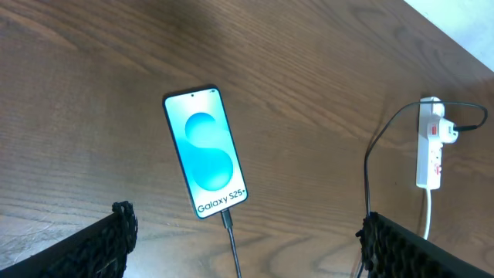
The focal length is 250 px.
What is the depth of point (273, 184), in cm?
37.2
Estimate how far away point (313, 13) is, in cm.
42.9
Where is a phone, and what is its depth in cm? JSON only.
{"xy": [193, 105], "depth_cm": 31.1}
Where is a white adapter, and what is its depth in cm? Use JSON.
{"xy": [438, 132], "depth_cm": 51.1}
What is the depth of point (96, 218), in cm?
26.5
